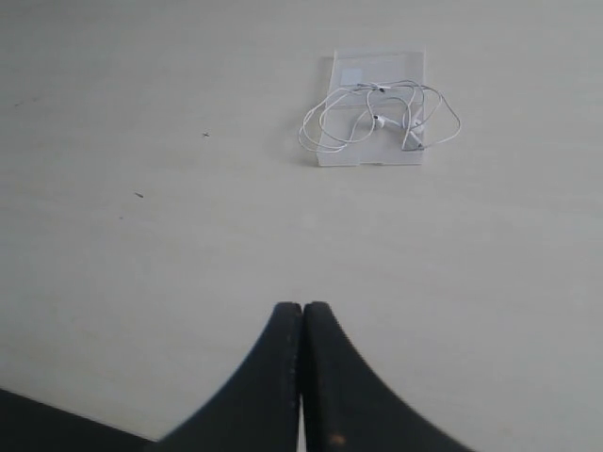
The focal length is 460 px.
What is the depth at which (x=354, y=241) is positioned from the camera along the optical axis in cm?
42.8

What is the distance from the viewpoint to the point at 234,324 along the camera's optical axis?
401 millimetres

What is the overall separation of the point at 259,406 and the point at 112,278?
0.422m

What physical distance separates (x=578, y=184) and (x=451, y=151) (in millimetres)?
114

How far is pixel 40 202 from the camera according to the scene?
53.7 cm

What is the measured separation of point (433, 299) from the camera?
0.381m

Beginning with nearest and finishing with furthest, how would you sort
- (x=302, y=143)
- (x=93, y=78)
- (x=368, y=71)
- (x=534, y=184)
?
(x=534, y=184), (x=302, y=143), (x=368, y=71), (x=93, y=78)

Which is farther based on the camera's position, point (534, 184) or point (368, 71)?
point (368, 71)

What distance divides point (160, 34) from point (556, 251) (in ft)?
2.006

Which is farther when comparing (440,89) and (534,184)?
(440,89)

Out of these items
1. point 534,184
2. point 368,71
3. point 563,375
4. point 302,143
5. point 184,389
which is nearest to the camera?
point 563,375

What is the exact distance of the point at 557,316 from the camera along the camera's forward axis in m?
0.356

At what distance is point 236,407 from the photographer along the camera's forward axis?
0.072 m

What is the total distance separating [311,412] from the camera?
0.303ft

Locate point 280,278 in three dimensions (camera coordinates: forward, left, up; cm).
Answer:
(42.0, 1.8, -6.4)

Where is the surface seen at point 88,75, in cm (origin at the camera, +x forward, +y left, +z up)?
(67.9, 30.7, 19.1)

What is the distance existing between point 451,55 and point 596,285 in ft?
1.031

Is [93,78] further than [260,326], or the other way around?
[93,78]

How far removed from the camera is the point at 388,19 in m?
0.628

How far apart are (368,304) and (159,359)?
0.182 meters

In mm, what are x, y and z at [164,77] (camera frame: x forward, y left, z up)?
(642, 186, 179)

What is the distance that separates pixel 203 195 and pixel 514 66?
0.375m

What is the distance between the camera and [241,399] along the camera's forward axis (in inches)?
2.92
